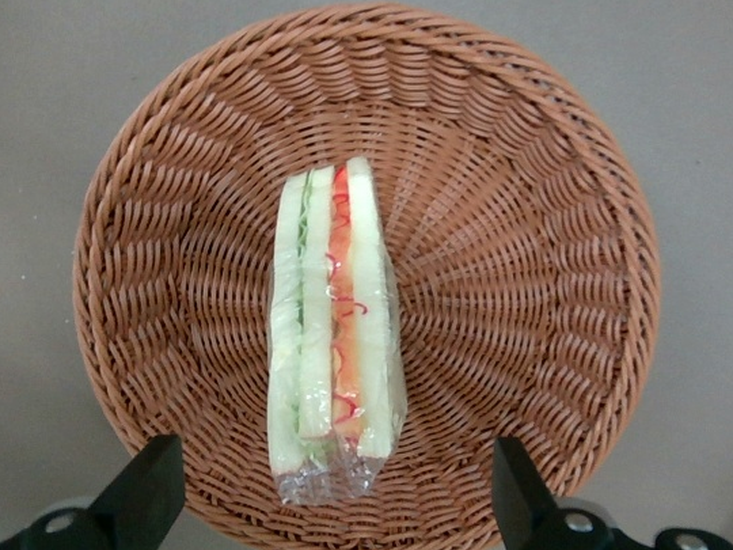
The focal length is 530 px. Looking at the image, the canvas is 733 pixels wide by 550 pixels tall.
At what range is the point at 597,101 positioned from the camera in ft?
0.94

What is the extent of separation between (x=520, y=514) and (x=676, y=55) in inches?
10.79

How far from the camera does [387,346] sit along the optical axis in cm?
21.6

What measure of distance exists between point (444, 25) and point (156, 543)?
22.1 centimetres

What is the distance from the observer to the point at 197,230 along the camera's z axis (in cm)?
30.1

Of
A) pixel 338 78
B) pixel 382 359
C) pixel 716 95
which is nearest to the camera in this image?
pixel 382 359

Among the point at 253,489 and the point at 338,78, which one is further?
the point at 253,489

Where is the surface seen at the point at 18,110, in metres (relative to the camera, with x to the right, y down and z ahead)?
(-0.199, -0.094, 0.305)

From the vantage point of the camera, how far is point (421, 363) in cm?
30.7

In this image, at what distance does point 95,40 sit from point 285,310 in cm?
19.8

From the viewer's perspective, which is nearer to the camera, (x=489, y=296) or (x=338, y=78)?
(x=338, y=78)

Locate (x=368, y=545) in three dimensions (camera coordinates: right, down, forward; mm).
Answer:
(1, 152, 295)

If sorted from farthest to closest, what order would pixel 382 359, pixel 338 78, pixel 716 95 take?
pixel 716 95, pixel 338 78, pixel 382 359

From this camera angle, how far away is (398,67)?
25.2 centimetres

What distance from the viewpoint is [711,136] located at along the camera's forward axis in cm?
28.7

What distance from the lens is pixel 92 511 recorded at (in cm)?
11.4

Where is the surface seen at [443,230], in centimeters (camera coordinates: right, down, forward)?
(4.2, -2.5, 29.0)

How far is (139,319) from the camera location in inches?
11.49

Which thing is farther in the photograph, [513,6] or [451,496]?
[451,496]

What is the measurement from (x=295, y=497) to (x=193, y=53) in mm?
238

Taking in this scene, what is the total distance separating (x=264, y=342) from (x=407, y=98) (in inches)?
6.22

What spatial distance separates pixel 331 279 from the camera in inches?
9.01

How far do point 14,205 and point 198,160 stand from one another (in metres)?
0.13
